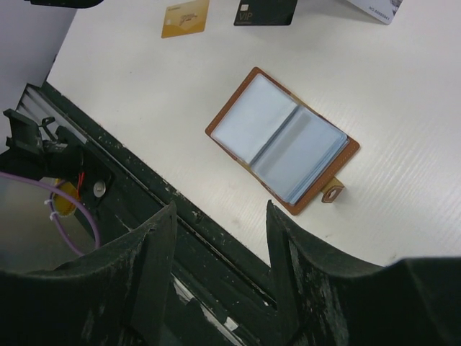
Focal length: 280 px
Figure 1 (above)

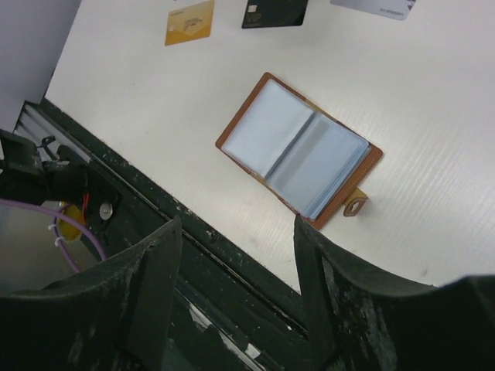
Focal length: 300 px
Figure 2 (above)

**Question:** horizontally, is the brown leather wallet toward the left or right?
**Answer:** right

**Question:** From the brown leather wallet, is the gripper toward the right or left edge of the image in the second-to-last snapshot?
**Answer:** left

